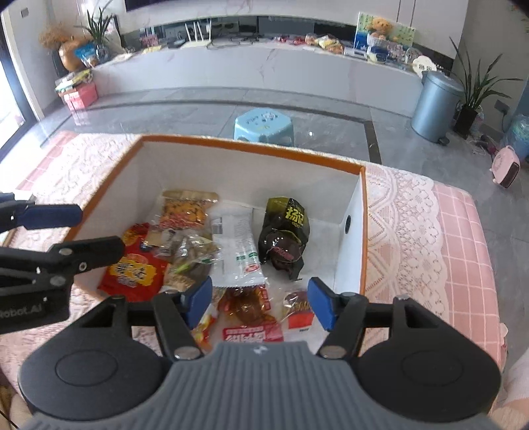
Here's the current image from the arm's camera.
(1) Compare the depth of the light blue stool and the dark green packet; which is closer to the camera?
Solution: The dark green packet.
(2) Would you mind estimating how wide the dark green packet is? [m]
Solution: About 0.060 m.
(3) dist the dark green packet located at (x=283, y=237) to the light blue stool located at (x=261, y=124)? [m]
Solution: About 0.776 m.
